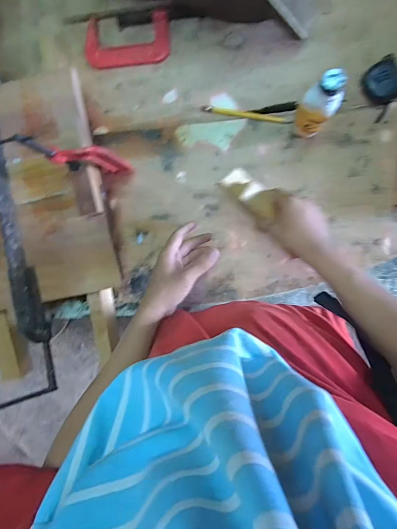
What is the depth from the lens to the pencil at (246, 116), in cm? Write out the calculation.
Opposite edges: (200, 108), (292, 121)
True size across the line of sight ≈ 18.3 cm
Size in the image = √((292 - 200)² + (121 - 108)²) = 93 px
Focal length ≈ 320 px
Distance = focal length · true size / size in the image = 320 · 18.3 / 93 = 63.0 cm
